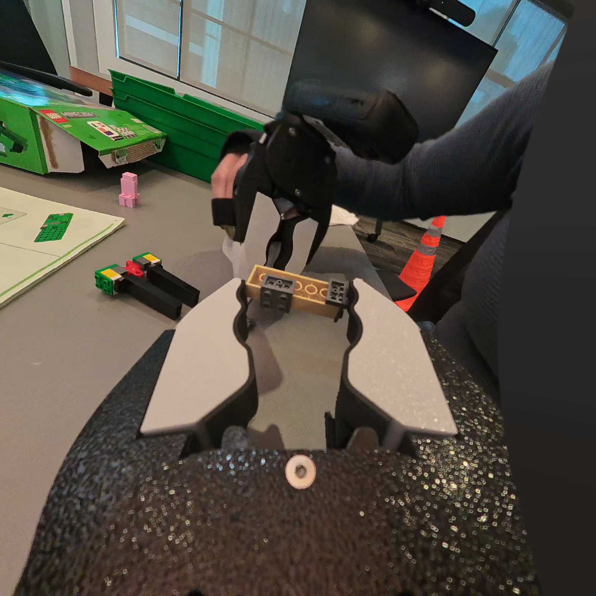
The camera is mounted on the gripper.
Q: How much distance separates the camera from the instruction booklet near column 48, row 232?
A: 24.2 cm
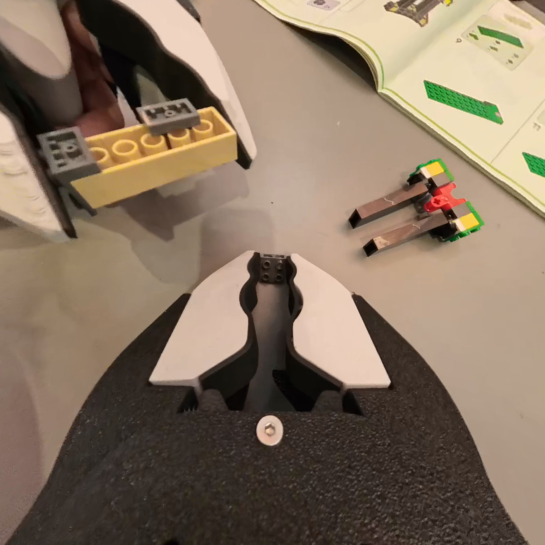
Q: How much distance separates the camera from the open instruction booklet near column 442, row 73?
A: 19.2 cm
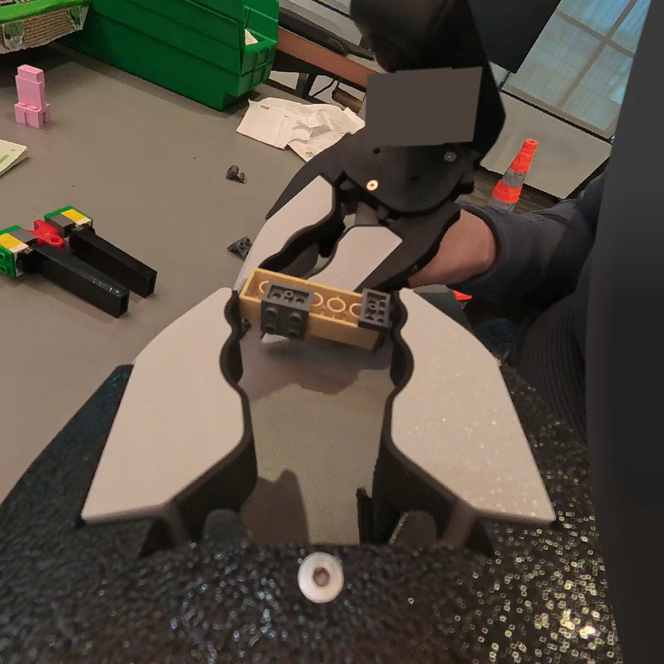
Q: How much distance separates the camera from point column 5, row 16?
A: 28.2 cm
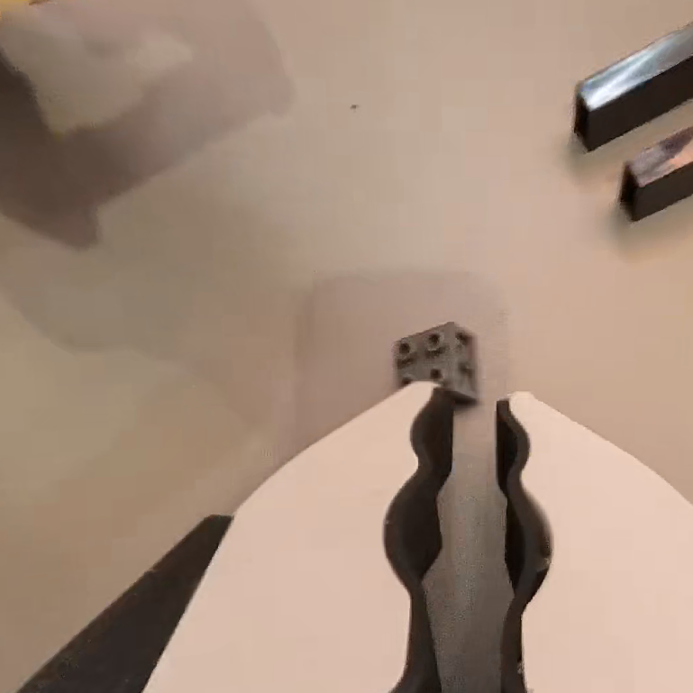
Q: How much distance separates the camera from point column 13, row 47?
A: 21.9 cm
